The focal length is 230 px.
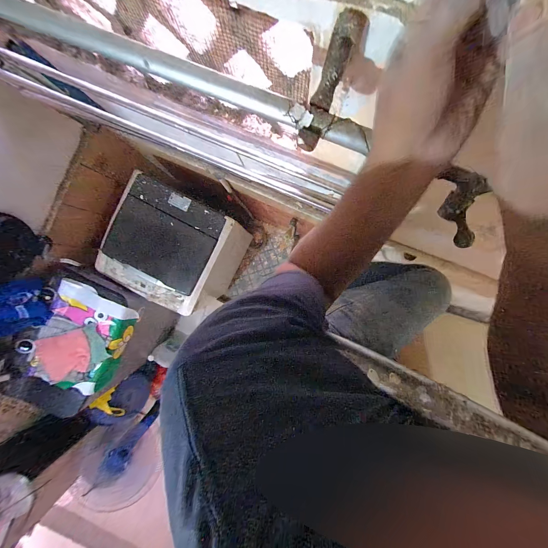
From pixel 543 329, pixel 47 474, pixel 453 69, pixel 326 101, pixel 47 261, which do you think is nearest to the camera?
pixel 453 69

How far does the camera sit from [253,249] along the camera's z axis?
2.08 metres

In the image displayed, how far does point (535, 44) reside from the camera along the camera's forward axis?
0.400ft

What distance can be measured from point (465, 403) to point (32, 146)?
1472mm

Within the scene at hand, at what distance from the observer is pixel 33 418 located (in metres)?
1.59

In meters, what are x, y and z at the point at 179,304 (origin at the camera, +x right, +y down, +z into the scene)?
(-0.488, 0.161, 1.218)

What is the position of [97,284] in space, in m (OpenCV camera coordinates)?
(-0.898, 0.056, 1.197)

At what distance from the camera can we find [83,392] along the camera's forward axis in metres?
1.26

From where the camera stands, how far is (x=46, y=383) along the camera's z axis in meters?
1.29

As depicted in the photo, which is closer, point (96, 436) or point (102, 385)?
point (102, 385)

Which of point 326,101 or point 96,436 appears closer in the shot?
point 326,101

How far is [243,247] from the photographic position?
6.776 feet

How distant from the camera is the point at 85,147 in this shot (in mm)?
1097

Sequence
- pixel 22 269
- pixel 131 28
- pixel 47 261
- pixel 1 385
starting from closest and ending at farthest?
pixel 131 28 → pixel 22 269 → pixel 47 261 → pixel 1 385

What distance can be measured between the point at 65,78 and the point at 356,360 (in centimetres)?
90.5

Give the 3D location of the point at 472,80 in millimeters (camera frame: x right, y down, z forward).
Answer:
(140, -136, 165)

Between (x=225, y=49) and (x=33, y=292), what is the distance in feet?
4.46

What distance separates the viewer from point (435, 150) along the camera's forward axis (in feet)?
0.58

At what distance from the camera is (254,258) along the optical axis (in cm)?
210.0

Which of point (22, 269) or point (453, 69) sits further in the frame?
point (22, 269)

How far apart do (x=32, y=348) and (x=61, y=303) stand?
0.25 metres

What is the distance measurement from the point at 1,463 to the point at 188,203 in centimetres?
174.1

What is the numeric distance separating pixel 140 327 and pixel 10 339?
1.797 feet
